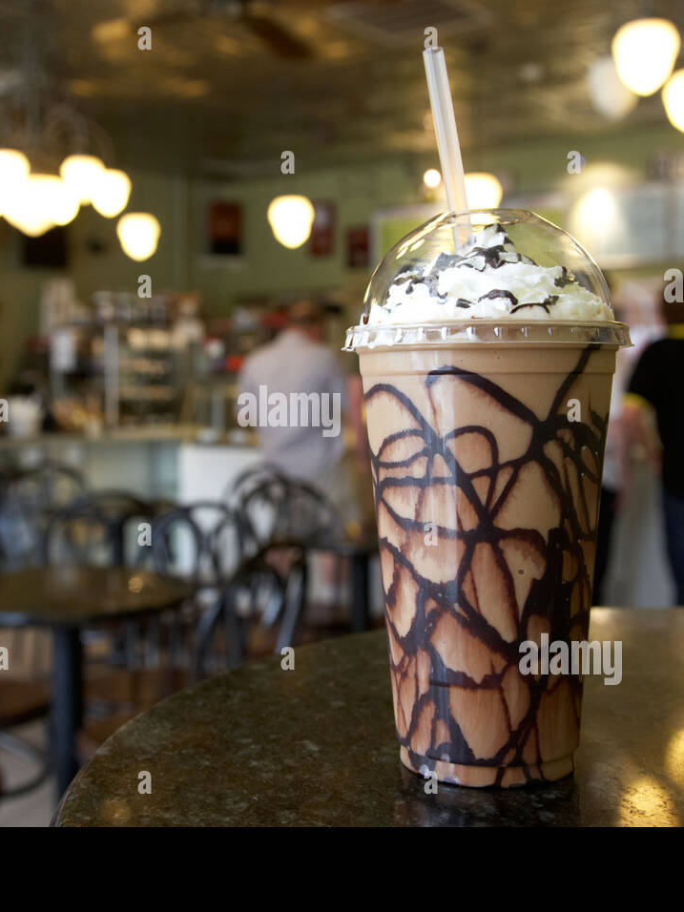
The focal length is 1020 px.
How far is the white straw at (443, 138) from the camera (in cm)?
84.2
